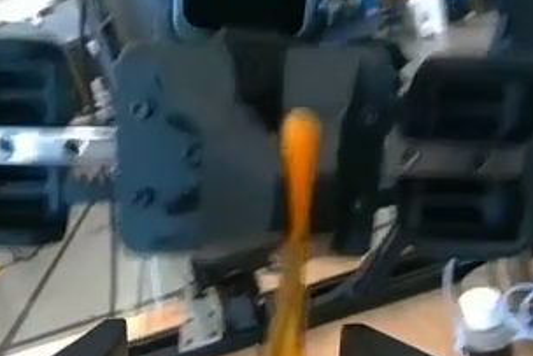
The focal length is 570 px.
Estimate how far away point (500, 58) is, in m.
0.162
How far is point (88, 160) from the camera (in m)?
0.170
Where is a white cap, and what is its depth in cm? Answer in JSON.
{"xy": [481, 300], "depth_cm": 43.1}
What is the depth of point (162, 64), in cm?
14.5
